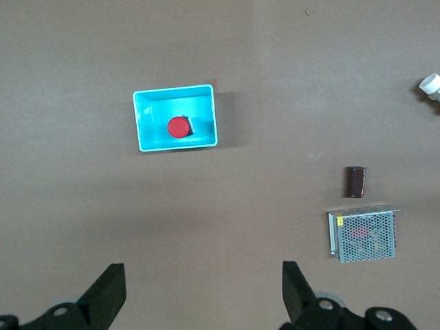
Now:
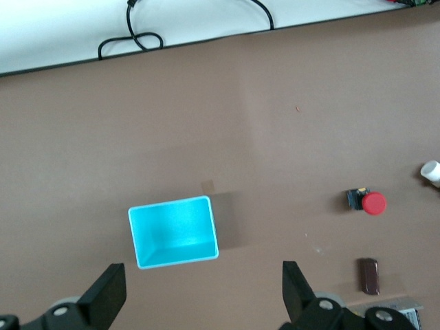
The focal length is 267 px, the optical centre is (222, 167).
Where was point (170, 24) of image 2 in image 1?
out of view
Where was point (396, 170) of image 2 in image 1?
[396, 83]
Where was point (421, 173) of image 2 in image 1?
[419, 86]
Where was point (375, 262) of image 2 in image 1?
[363, 168]
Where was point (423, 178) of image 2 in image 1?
[421, 91]
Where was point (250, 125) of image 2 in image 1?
[258, 25]
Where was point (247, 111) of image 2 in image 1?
[256, 10]
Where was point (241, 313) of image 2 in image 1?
[233, 209]
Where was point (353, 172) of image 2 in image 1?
[353, 82]
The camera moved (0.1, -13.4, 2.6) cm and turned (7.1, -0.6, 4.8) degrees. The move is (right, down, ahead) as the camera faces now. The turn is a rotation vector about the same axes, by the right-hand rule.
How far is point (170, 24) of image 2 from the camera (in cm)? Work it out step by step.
In image 1: out of view, so can't triangulate
Depth: about 52.2 cm
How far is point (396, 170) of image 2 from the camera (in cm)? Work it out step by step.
In image 1: (396, 83)
Lens distortion: small
Corrected for the turn = (396, 83) rotated by (-7.1, 0.6, -4.8) degrees = (388, 104)
Parallax in y = 104 - 170 = -66 px
Pixels from centre = 104 - 167 = -63 px
Depth = (focal length * move down - pixels from centre * move ahead) / parallax = (267 * (-13.4) - (-63) * 2.6) / (-66) = (-3577.8 - (-163.8)) / (-66) = -3414 / (-66) = 51.7 cm
